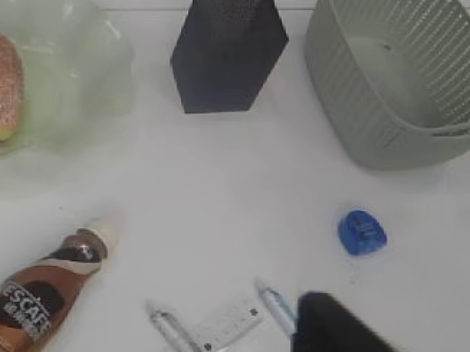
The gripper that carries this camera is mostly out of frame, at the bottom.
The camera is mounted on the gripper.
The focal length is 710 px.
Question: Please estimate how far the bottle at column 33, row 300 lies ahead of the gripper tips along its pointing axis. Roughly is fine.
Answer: about 34 cm

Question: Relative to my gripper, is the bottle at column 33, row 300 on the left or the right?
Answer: left

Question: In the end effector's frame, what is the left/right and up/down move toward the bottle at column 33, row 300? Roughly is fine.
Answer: 8 cm to the left, 21 cm down

